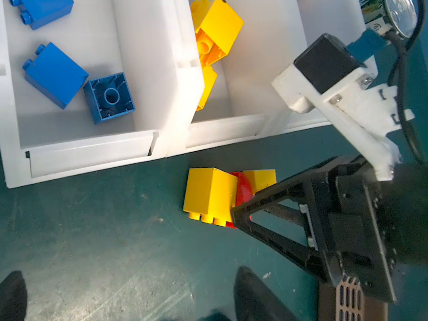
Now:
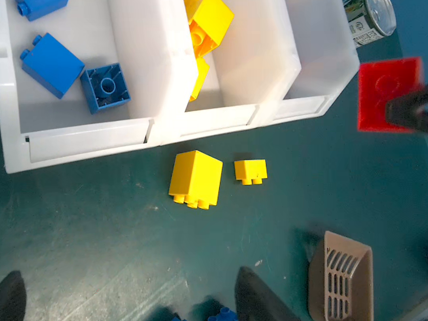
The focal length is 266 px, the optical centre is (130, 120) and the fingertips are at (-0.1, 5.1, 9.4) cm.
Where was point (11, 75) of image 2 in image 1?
[9, 92]
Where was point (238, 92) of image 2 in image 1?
[247, 101]
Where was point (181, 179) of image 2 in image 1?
[198, 197]
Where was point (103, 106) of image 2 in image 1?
[106, 117]
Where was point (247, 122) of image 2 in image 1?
[256, 132]
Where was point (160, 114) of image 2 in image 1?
[165, 127]
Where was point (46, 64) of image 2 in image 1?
[49, 74]
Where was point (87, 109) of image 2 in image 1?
[90, 119]
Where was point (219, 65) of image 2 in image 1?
[227, 71]
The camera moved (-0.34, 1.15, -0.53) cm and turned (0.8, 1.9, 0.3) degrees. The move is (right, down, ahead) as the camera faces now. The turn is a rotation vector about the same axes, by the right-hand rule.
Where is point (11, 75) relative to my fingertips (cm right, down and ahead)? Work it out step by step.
Same point in image 1: (9, 92)
Lens distortion: small
With the camera's turn undone = (9, 92) rotated by (-0.8, -1.9, -0.3) degrees = (-2, 96)
Disparity in y = 96 - 75 = 21 px
Pixels from centre = 96 - 120 = -24 px
Depth = (focal length * move down - pixels from centre * move ahead) / disparity = (266 * 1.15 - (-24) * (-0.53)) / 21 = (305.9 - 12.72) / 21 = 293.18 / 21 = 14.0 cm
Right of the camera ~ -6.3 cm
Down from the camera ~ -2.2 cm
Offset = (right, down, depth) - fingertips = (-6.3, -2.2, 14.0) - (-0.1, 5.1, 9.4) = (-6.2, -7.3, 4.6) cm
Between the fingers? no
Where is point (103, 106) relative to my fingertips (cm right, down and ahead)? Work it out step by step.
Same point in image 1: (106, 117)
Lens distortion: small
With the camera's turn undone = (106, 117) rotated by (-0.8, -1.9, -0.3) degrees = (97, 121)
Disparity in y = 121 - 106 = 15 px
Pixels from centre = 121 - 120 = 1 px
Depth = (focal length * move down - pixels from centre * move ahead) / disparity = (266 * 1.15 - 1 * (-0.53)) / 15 = (305.9 - (-0.53)) / 15 = 306.43 / 15 = 20.4 cm
Right of the camera = (x - centre x) * depth / focal length = (103 - 130) * 20.4 / 266 = -2.1 cm
Down from the camera = (y - centre y) * depth / focal length = (106 - 120) * 20.4 / 266 = -1.1 cm
Offset = (right, down, depth) - fingertips = (-2.1, -1.1, 20.4) - (-0.1, 5.1, 9.4) = (-2.0, -6.2, 11.0) cm
Between the fingers? no
